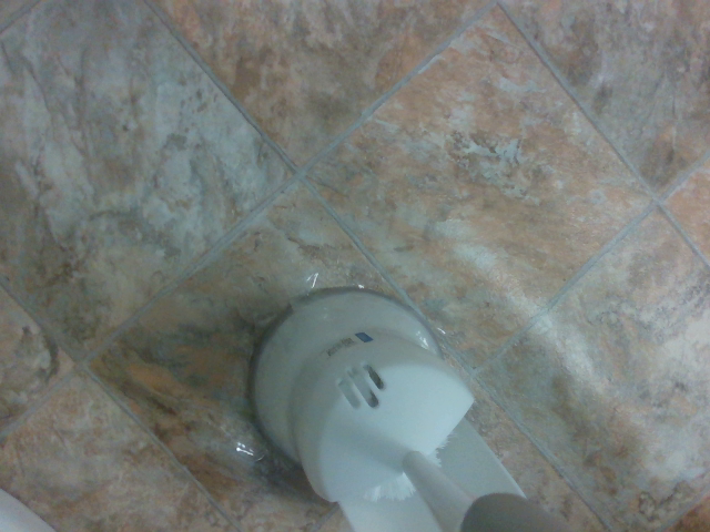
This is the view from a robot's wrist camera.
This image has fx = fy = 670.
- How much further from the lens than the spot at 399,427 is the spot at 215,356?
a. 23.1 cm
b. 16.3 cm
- b
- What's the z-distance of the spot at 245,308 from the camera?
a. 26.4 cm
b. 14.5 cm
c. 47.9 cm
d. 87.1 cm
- c
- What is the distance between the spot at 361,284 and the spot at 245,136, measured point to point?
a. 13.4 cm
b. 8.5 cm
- a
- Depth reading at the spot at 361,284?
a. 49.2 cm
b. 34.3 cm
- a
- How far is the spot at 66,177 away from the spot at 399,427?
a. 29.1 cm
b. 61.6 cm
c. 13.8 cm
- a
